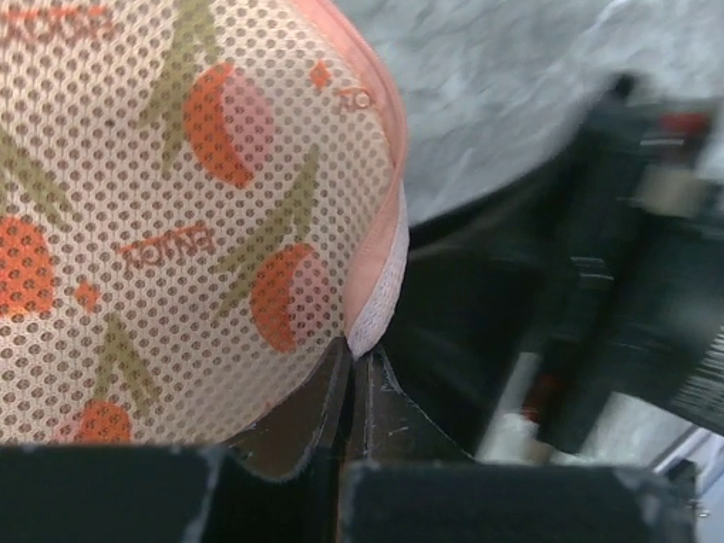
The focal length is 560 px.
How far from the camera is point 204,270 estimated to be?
0.474 feet

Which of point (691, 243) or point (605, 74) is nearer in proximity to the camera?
point (691, 243)

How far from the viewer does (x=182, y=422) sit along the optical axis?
5.76 inches

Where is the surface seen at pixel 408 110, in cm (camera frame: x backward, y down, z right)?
(-23.4, -6.7, 2.0)

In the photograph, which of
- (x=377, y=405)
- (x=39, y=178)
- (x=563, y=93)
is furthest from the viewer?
(x=563, y=93)

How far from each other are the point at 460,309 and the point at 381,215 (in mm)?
34

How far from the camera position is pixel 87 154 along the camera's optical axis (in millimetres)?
130

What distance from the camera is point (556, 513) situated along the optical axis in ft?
0.100

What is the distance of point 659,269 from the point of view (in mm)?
112

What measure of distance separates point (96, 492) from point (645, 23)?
0.369 metres

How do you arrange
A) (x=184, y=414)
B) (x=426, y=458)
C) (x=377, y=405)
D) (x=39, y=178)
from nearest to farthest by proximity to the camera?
1. (x=426, y=458)
2. (x=377, y=405)
3. (x=39, y=178)
4. (x=184, y=414)

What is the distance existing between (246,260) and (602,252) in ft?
0.289

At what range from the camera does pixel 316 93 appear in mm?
154

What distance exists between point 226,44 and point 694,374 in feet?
0.459

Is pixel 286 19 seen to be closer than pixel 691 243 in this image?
No

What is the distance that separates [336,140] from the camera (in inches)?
6.22

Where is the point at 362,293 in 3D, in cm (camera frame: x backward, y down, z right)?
(-14.5, 0.6, 0.0)

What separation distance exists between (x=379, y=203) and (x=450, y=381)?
5.4 cm

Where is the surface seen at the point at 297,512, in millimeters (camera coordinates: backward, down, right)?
(-48, 21, -6)

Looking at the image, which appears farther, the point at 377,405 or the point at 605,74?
the point at 605,74

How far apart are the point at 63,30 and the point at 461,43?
0.167 m

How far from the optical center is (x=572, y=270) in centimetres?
11.5

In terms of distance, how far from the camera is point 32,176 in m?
0.124
